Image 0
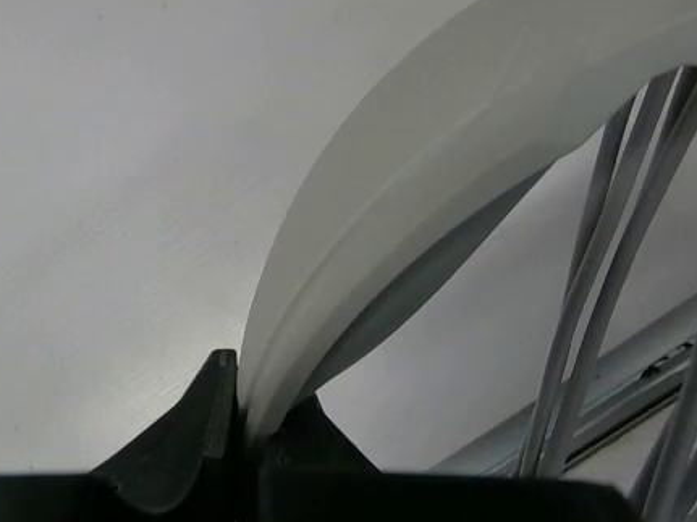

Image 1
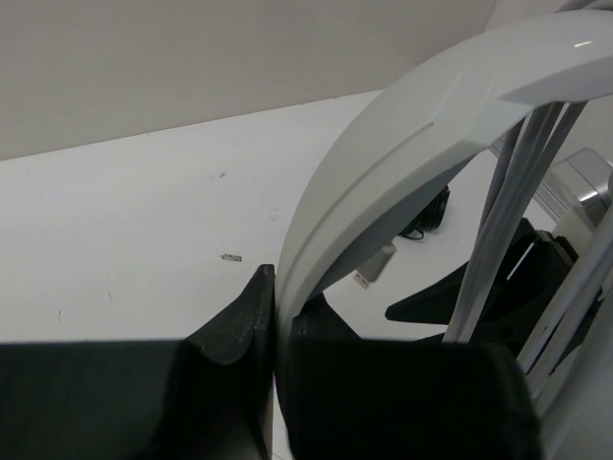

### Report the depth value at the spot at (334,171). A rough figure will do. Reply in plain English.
The camera sees the spot at (334,171) at a depth of 10 cm.

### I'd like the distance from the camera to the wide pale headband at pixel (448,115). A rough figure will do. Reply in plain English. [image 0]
The wide pale headband at pixel (448,115) lies at roughly 9 cm from the camera.

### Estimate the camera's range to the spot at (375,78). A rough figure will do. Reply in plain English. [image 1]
The spot at (375,78) appears at a camera distance of 83 cm.

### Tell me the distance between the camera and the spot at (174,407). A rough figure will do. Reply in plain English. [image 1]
The camera is separated from the spot at (174,407) by 4 cm.

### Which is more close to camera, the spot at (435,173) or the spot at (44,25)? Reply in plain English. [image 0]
Comparing the spot at (435,173) with the spot at (44,25), the nearer to the camera is the spot at (435,173).

